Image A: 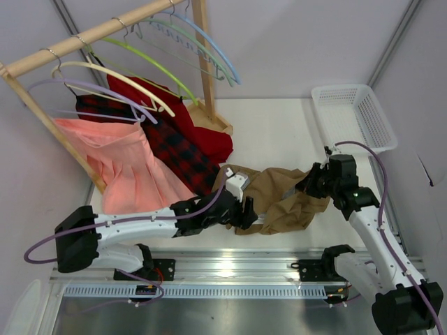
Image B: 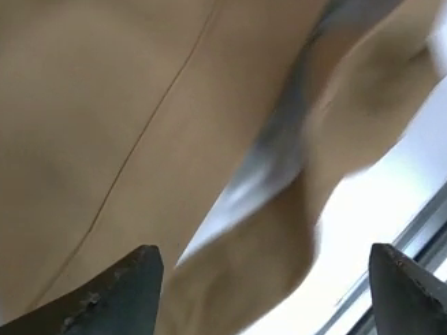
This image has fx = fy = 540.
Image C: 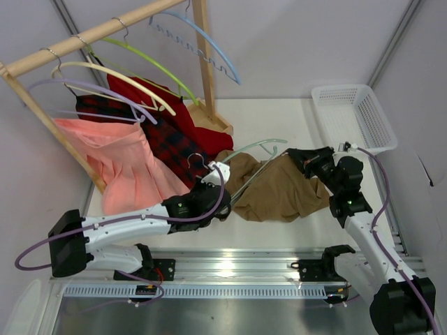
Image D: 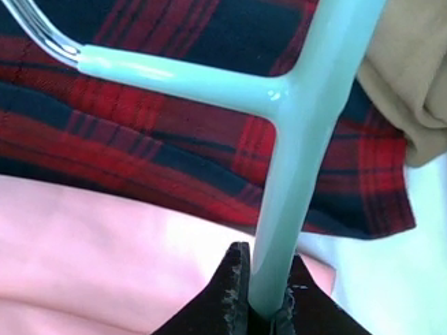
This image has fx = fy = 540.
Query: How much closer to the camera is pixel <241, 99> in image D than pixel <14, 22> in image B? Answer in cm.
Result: 14.1 cm.
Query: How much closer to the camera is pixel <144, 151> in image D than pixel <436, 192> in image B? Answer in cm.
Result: 9.1 cm.
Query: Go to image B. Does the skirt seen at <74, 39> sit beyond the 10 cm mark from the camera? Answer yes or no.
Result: Yes.
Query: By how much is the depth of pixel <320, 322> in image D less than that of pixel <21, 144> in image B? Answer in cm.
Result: 14.2 cm.
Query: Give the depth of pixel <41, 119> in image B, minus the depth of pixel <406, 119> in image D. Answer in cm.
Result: -4.2 cm.
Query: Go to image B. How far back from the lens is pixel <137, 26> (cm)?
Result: Around 24.5 cm.
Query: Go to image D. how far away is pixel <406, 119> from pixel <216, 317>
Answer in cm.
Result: Around 21.3 cm.
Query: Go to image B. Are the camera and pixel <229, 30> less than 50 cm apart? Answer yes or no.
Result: Yes.
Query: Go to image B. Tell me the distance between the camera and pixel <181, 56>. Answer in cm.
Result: Around 25.1 cm.
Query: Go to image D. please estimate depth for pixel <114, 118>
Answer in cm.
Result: Around 23.9 cm.
